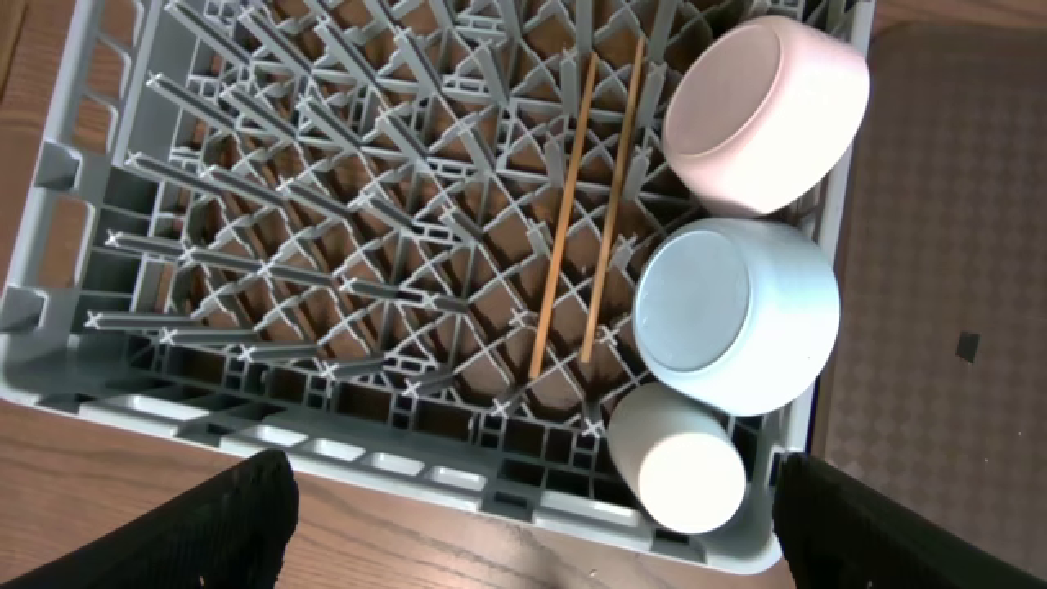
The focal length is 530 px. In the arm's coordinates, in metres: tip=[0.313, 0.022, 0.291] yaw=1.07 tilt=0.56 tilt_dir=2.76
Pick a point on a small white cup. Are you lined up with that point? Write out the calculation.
Small white cup: pixel (679, 467)
Where the gripper would land: (557, 383)
Error right in the picture ≈ 0.067 m
Error up in the picture ≈ -0.037 m
Picture right, in the arm's axes = (cos(yaw), sin(yaw)) = (cos(1.07), sin(1.07)) = (0.480, 0.877)
Picture up, in the arm's axes = (-sin(yaw), cos(yaw)) = (-0.877, 0.480)
Move = error right · picture right + error up · picture up = 0.067 · (0.480, 0.877) + (-0.037) · (-0.877, 0.480) = (0.065, 0.041) m
New position = tip + move = (0.313, 0.022) + (0.065, 0.041) = (0.378, 0.063) m
Length of the move = √(0.065² + 0.041²) = 0.077 m
Lined up (within 0.02 m)? 0.077 ≥ 0.02, so no
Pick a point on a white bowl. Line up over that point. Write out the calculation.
White bowl: pixel (766, 112)
Where the gripper would land: (557, 383)
Error right in the picture ≈ 0.110 m
Error up in the picture ≈ 0.146 m
Picture right, in the arm's axes = (cos(yaw), sin(yaw)) = (cos(1.07), sin(1.07)) = (0.480, 0.877)
Picture up, in the arm's axes = (-sin(yaw), cos(yaw)) = (-0.877, 0.480)
Move = error right · picture right + error up · picture up = 0.110 · (0.480, 0.877) + 0.146 · (-0.877, 0.480) = (-0.075, 0.167) m
New position = tip + move = (0.313, 0.022) + (-0.075, 0.167) = (0.238, 0.189) m
Length of the move = √((-0.075)² + 0.167²) = 0.183 m
Lined up already (within 0.02 m)? 0.183 ≥ 0.02, so no
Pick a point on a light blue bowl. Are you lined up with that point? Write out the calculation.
Light blue bowl: pixel (738, 314)
Where the gripper would land: (557, 383)
Error right in the picture ≈ 0.094 m
Error up in the picture ≈ 0.042 m
Picture right, in the arm's axes = (cos(yaw), sin(yaw)) = (cos(1.07), sin(1.07)) = (0.480, 0.877)
Picture up, in the arm's axes = (-sin(yaw), cos(yaw)) = (-0.877, 0.480)
Move = error right · picture right + error up · picture up = 0.094 · (0.480, 0.877) + 0.042 · (-0.877, 0.480) = (0.008, 0.103) m
New position = tip + move = (0.313, 0.022) + (0.008, 0.103) = (0.321, 0.125) m
Length of the move = √(0.008² + 0.103²) = 0.103 m
Lined up (within 0.02 m)? 0.103 ≥ 0.02, so no
